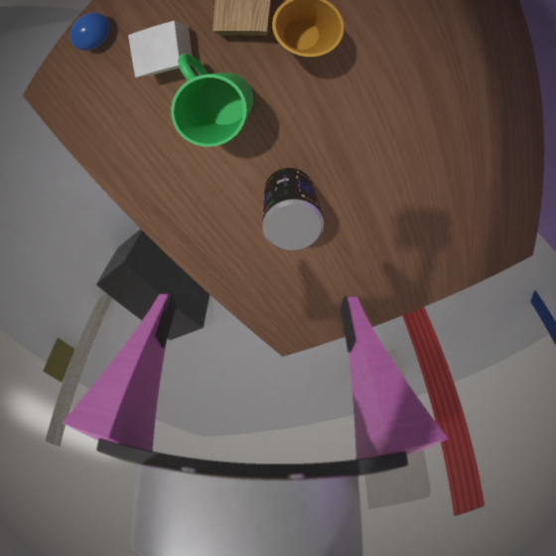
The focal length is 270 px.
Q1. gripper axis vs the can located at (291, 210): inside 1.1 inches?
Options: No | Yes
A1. No

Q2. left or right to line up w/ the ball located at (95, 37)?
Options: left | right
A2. left

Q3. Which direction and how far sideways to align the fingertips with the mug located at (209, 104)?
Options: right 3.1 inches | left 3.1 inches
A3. left 3.1 inches

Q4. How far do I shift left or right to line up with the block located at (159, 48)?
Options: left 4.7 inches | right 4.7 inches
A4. left 4.7 inches

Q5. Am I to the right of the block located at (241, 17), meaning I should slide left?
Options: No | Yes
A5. Yes

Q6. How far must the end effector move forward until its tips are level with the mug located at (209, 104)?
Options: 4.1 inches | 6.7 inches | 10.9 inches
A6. 10.9 inches

